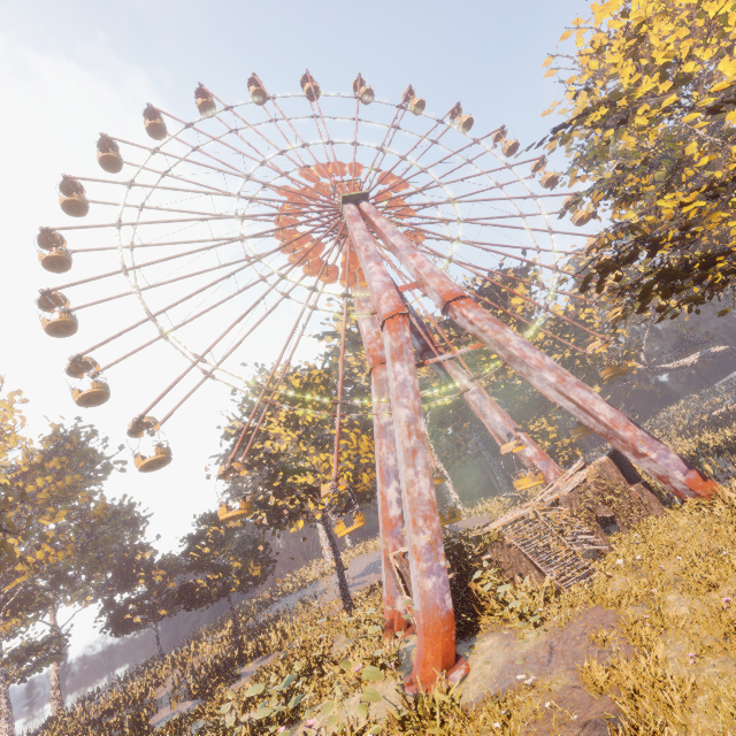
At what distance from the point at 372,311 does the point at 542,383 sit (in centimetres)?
1328

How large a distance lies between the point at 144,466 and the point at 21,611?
30.7 metres

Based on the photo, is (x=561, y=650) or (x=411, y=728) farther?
(x=561, y=650)

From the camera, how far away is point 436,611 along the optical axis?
1357 centimetres

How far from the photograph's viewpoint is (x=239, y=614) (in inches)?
1724

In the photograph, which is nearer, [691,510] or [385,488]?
[691,510]

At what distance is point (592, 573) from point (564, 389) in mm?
8659

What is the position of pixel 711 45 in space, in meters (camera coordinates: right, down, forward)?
(12.01, -11.29, 12.88)

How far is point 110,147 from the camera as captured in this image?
29.6 meters

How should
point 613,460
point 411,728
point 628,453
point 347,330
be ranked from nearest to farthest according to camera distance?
point 411,728, point 628,453, point 613,460, point 347,330

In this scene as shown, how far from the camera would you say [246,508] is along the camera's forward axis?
725 inches

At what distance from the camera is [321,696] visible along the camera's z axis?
1523cm

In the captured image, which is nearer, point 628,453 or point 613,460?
point 628,453

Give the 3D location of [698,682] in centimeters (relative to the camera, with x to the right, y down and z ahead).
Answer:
(668, 635, 743)

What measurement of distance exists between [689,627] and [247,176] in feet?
113

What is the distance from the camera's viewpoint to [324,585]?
139 ft

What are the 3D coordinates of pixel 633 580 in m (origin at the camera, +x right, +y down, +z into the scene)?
(9.96, 7.97, 13.83)

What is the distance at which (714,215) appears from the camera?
10727 millimetres

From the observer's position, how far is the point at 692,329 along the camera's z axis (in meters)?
55.8

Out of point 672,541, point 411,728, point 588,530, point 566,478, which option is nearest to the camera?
point 411,728

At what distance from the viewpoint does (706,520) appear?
15.5 m

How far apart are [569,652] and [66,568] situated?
44.9m

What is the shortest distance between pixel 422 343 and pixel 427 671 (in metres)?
19.6
